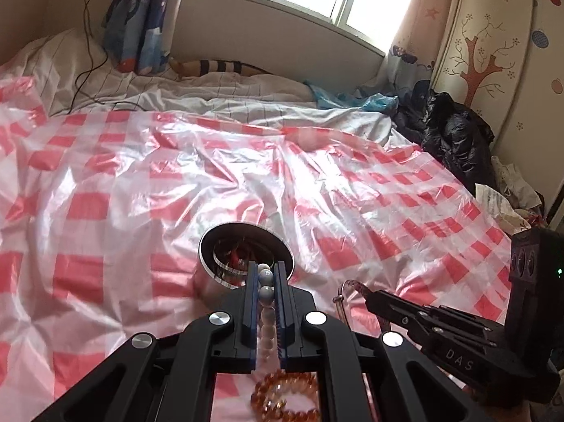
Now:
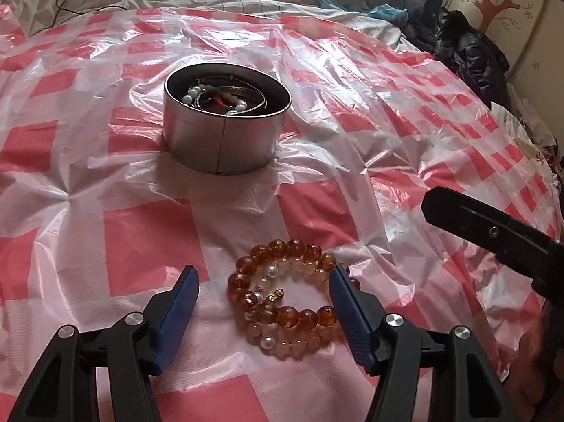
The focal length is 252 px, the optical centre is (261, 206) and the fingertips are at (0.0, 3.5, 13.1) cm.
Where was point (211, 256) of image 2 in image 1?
[239, 381]
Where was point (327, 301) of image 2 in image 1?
[314, 404]
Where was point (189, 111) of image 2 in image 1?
[220, 284]
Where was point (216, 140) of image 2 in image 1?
[238, 302]
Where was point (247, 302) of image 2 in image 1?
[263, 409]
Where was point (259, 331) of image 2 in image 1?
out of view
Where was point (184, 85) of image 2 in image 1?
[209, 245]
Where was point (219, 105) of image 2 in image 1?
[236, 261]
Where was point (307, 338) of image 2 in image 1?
out of view
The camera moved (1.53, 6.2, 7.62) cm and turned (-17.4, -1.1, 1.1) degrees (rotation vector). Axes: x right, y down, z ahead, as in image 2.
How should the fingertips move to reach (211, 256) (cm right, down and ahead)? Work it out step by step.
Same point in image 1: (239, 381)
Lens distortion: too large to triangulate
Depth ≈ 13.8 cm
Right of the camera = (x − centre x) × depth / focal length = (211 − 261) × 13.8 / 252 = -2.7 cm
Down from the camera = (y − centre y) × depth / focal length = (256 − 206) × 13.8 / 252 = 2.7 cm
Offset = (right, down, depth) − fingertips = (-2.7, 2.7, 13.8) − (0.0, 3.5, 13.1) = (-2.7, -0.8, 0.7) cm
If I closed now, would that point be between the fingertips? maybe
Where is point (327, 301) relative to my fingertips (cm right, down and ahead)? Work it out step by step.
Same point in image 1: (314, 404)
Lens distortion: too large to triangulate
Depth ≈ 13.7 cm
Right of the camera ≈ 3.9 cm
Down from the camera ≈ 5.6 cm
Offset = (right, down, depth) − fingertips = (3.9, 5.6, 13.7) − (0.0, 3.5, 13.1) = (3.9, 2.1, 0.6) cm
If I closed now, would that point be between the fingertips? no
